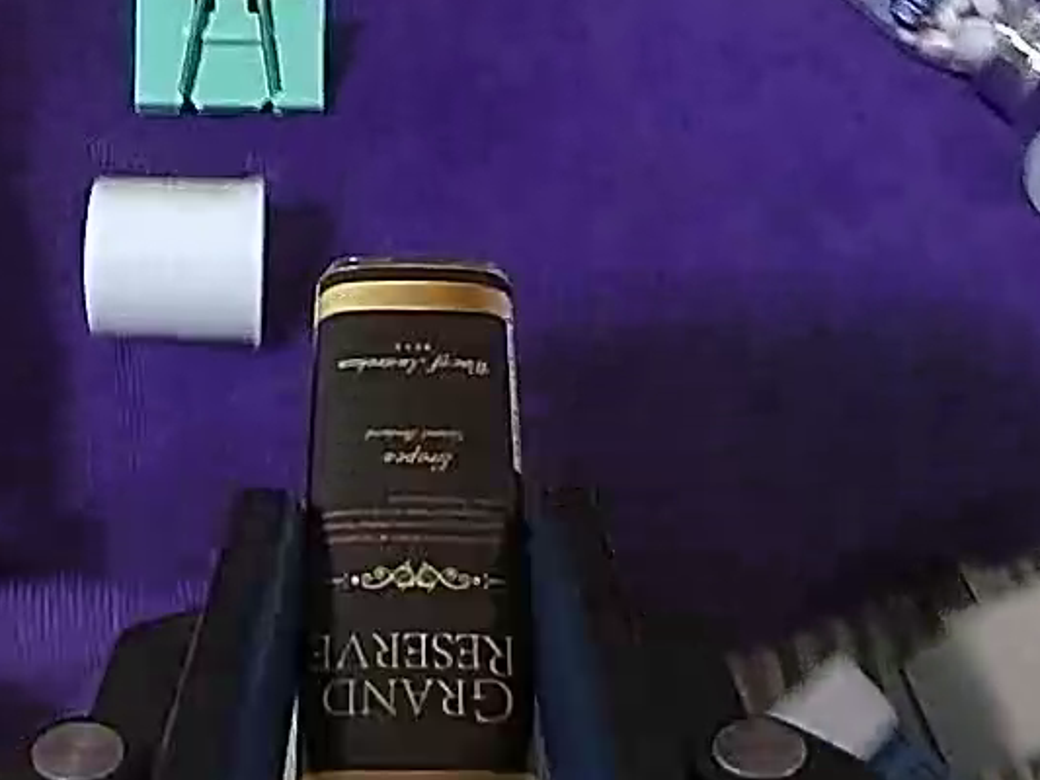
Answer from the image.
(1) Going by the photo, to move the black tin at pixel column 416, row 584 to where the purple cloth at pixel column 623, row 114 is, would you go right or left?
Solution: right
(2) Hey, quick question: would the white roll be narrow enough for the gripper if the fingers open to 6.6 centimeters? Answer yes or no.
Solution: yes
(3) Left or right: which way does the mint green binder clip travel to reach the purple cloth at pixel column 623, row 114 in this shot?
Solution: right
(4) To put the purple cloth at pixel column 623, row 114 where the white roll is, should it go right or left in the photo?
Solution: left
(5) Look at the black tin at pixel column 416, row 584. Is the purple cloth at pixel column 623, row 114 closer to the camera than that, or farther?
Solution: farther
